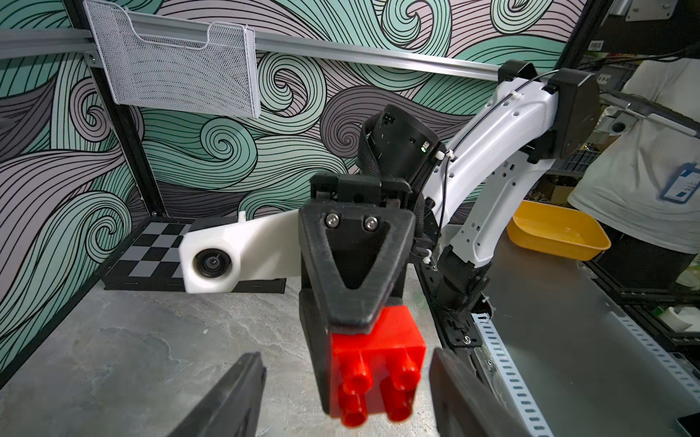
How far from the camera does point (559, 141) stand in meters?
0.307

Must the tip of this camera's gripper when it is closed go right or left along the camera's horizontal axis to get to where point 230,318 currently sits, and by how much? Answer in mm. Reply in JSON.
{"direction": "left", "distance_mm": 223}

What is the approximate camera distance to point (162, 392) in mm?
374

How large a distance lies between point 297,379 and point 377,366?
1.303 ft

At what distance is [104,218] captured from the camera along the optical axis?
559 millimetres

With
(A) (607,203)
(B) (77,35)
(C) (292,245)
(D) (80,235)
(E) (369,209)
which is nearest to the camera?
(E) (369,209)

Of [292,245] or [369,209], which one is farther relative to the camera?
[292,245]

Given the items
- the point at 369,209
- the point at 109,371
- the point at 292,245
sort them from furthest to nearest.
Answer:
the point at 109,371
the point at 292,245
the point at 369,209

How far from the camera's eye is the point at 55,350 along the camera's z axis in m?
0.402

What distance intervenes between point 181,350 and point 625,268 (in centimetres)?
110.6

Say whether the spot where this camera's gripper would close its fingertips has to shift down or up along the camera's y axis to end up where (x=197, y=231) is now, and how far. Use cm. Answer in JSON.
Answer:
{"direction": "up", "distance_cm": 4.5}

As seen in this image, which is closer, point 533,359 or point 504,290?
point 533,359

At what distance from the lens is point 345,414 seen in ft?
0.268

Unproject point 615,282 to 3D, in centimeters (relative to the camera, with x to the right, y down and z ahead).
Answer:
(72.9, 15.0, 65.9)

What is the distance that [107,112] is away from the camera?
54.7 cm

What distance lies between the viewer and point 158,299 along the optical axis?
0.489 meters

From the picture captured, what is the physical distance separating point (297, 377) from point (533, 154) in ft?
1.570

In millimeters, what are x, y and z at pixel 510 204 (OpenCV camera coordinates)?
(260, -26, 386)

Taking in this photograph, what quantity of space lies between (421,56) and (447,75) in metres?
0.074

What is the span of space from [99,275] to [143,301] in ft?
0.451

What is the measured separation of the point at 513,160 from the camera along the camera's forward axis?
36.0 cm

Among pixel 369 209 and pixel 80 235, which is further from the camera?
pixel 80 235

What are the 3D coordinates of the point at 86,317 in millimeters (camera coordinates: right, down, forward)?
(-471, 163, 446)

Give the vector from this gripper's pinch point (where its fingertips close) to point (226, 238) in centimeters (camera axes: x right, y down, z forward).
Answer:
(-8.0, -4.0, 6.9)

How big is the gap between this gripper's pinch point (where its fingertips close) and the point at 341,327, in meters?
0.023

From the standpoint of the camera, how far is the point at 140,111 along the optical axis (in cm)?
58.0

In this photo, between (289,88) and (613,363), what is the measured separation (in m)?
0.878
